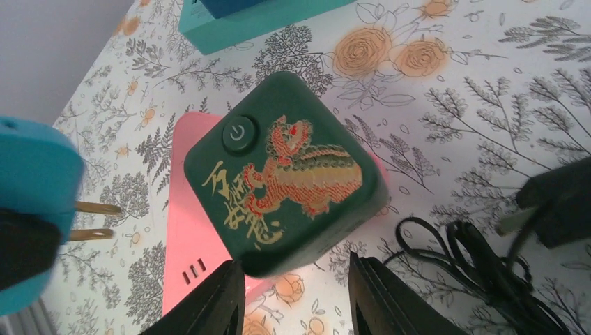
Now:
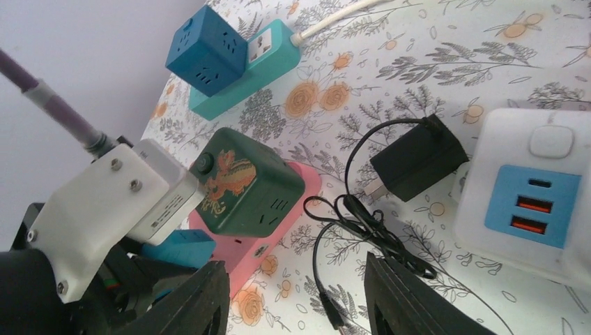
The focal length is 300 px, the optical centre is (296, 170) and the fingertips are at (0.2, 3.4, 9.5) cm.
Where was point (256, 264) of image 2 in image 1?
[268, 283]
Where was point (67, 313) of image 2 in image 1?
out of view
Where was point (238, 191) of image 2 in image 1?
[315, 208]
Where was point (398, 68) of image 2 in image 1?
[543, 34]
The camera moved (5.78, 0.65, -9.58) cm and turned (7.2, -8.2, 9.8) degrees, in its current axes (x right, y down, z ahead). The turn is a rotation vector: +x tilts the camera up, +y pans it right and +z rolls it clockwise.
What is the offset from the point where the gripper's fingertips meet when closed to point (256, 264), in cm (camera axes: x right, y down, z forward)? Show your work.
Match in image 1: (268, 283)
Lens distortion: small
With the camera's turn undone = (268, 283) rotated by (-7.2, 8.2, -9.8) degrees = (335, 328)
Shift in x = 335 - 256 = 79 px
Pixels from centre = 335 - 296 = 39 px
Depth = (focal length * move right - pixels from centre * move ahead) / shift = (300 * 5.78 - 39 * (-9.58)) / 79 = (1734 - (-373.62)) / 79 = 2107.62 / 79 = 26.7 cm
Right of the camera = (x - centre x) * depth / focal length = (256 - 296) * 26.7 / 300 = -3.6 cm
Down from the camera = (y - centre y) * depth / focal length = (264 - 170) * 26.7 / 300 = 8.4 cm
Offset = (right, down, depth) - fingertips = (-3.6, 8.4, 26.7) - (0.2, 3.4, 9.5) = (-3.8, 5.0, 17.2) cm
Between the fingers? no
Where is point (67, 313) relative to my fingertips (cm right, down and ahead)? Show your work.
Match in image 1: out of view, so can't triangulate
Depth by eye ≈ 13.7 cm
Right of the camera ≈ -10.6 cm
Down from the camera ≈ 6.6 cm
Offset = (right, down, depth) - fingertips = (-10.6, 6.6, 13.7) - (0.2, 3.4, 9.5) = (-10.8, 3.2, 4.2) cm
Between the fingers? no
